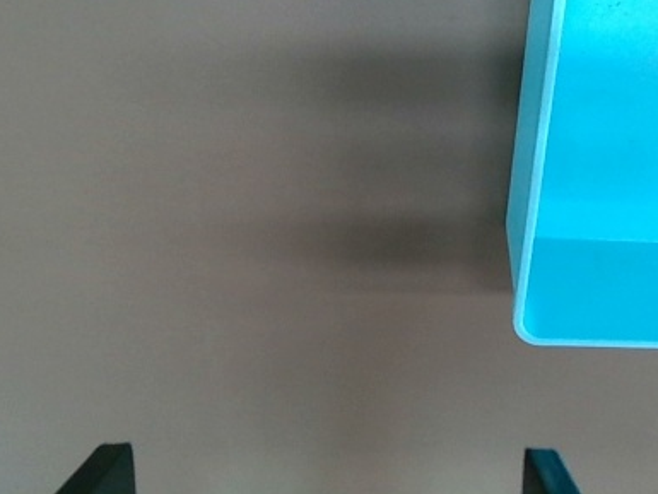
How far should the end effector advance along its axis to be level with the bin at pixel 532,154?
137 millimetres.
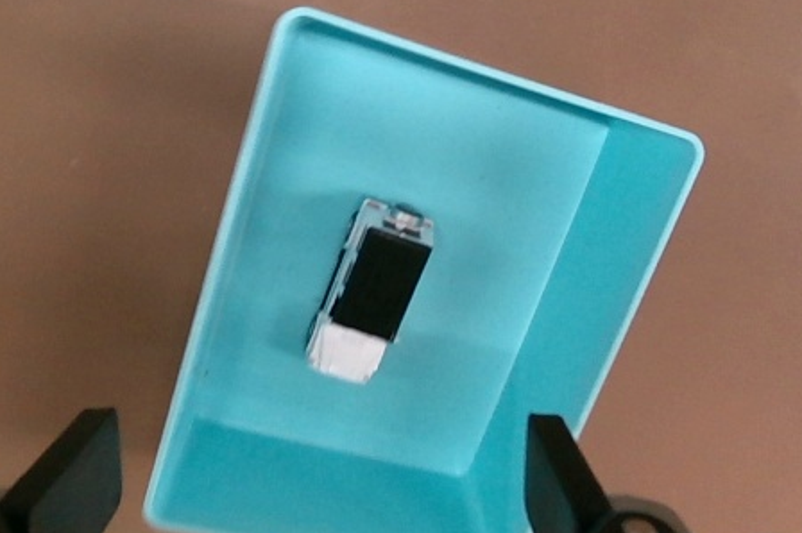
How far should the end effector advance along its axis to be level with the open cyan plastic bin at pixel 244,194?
242 millimetres.
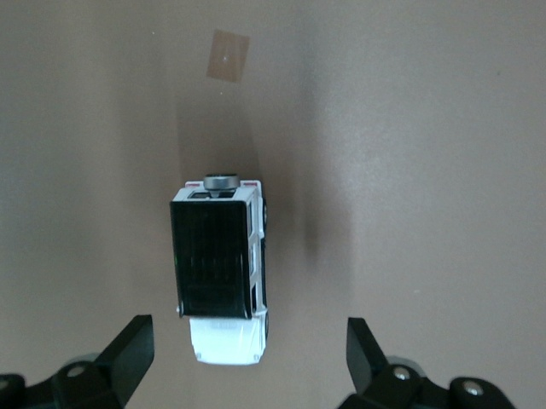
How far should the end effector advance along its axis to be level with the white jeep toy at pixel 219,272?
28 millimetres.
